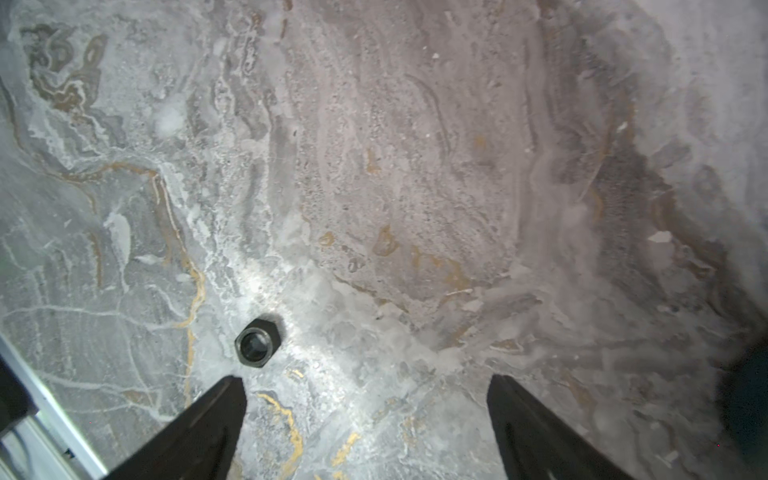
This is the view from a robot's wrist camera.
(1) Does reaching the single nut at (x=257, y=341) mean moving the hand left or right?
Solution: Aligning the TCP with the single nut at (x=257, y=341) requires a shift to the left.
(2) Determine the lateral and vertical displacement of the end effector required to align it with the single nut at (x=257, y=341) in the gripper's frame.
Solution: Aligning the claw with the single nut at (x=257, y=341) in the tool frame takes 6.1 cm left and 2.4 cm down.
